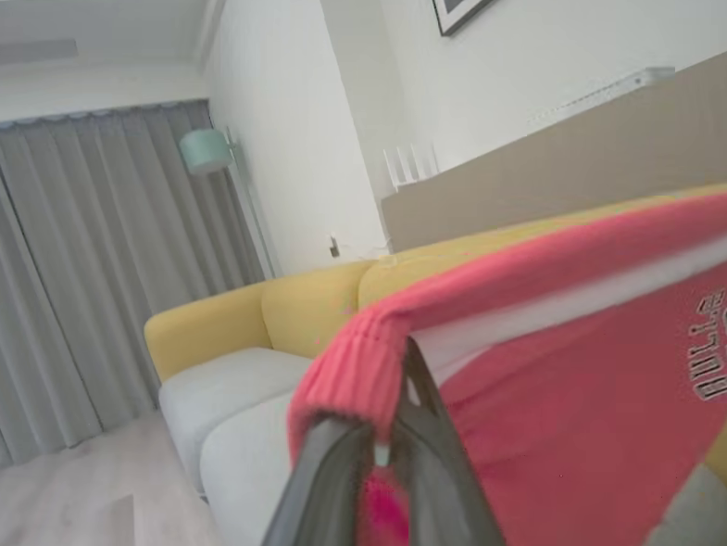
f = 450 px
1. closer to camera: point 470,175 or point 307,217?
Point 470,175.
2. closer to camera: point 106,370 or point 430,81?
Point 430,81.
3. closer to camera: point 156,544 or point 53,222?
Point 156,544.
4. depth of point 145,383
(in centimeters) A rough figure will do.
~306 cm.
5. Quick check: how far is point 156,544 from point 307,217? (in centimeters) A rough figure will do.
~162 cm.
